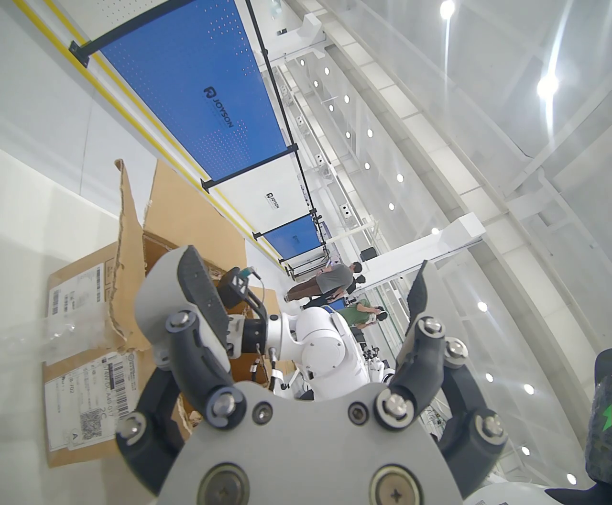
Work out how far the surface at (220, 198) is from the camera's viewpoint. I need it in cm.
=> The camera is 290.8 centimetres from the surface at (220, 198).
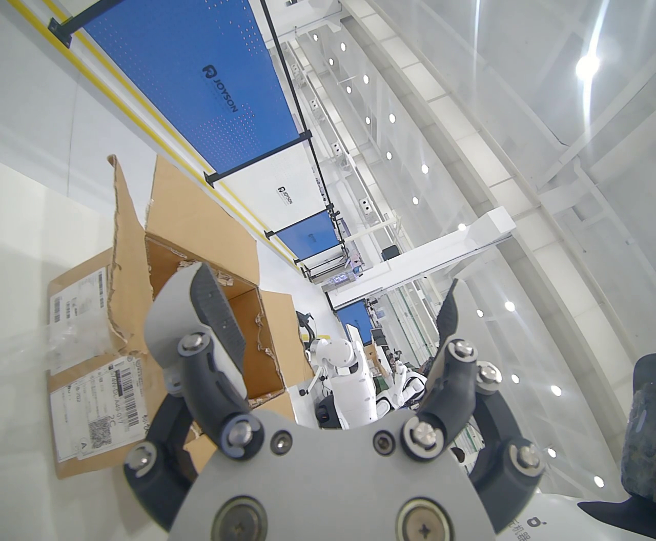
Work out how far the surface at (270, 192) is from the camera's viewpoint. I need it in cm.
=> The camera is 297.8 centimetres from the surface at (270, 192).
